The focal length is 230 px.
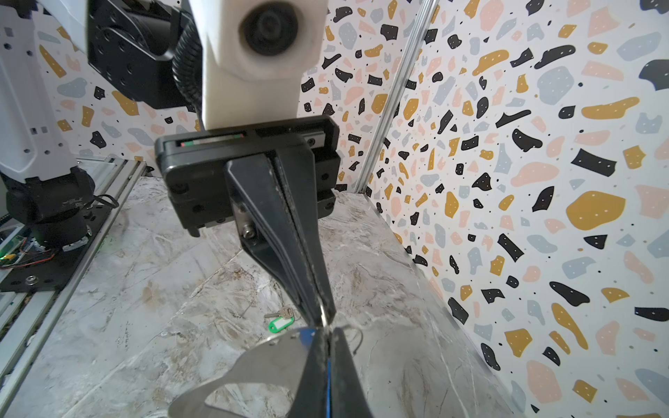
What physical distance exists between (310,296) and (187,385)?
352mm

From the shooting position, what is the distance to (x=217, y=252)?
1.676 ft

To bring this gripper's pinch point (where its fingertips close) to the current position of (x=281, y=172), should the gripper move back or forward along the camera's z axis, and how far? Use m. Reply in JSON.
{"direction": "forward", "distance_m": 0.022}

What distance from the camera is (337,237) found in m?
0.67

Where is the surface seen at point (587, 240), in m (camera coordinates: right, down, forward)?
(0.422, 0.052, 0.380)

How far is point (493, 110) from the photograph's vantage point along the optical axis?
0.52 metres

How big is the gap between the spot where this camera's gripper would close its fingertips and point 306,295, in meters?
0.02

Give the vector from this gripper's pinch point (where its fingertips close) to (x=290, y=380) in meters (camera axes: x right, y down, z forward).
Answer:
(-0.054, 0.186, 0.245)

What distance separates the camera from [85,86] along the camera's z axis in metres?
0.57

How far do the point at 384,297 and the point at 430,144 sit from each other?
0.42 m

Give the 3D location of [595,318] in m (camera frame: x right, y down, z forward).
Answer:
(0.420, 0.164, 0.368)

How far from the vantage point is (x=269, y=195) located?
0.356 feet

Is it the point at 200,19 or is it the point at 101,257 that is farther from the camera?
the point at 101,257

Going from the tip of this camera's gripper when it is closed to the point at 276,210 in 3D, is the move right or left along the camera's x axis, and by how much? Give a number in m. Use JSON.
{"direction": "left", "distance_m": 0.023}

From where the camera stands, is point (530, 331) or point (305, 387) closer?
point (305, 387)

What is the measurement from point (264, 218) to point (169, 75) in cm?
15.0

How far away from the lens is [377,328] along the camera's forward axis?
47.6 cm

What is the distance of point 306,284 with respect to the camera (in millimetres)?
99

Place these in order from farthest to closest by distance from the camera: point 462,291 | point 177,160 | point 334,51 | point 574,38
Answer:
point 334,51 → point 462,291 → point 574,38 → point 177,160

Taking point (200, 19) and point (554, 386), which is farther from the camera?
point (554, 386)

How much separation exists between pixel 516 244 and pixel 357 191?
1.865 feet

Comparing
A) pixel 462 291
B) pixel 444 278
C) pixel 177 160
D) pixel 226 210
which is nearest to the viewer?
pixel 177 160

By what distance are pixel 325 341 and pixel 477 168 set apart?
1.955 feet

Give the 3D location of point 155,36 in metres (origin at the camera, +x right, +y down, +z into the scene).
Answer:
(-0.134, -0.123, 0.180)

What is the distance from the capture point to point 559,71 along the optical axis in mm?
421

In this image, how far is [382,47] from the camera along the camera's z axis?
71.8cm

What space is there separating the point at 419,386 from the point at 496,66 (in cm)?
63.4
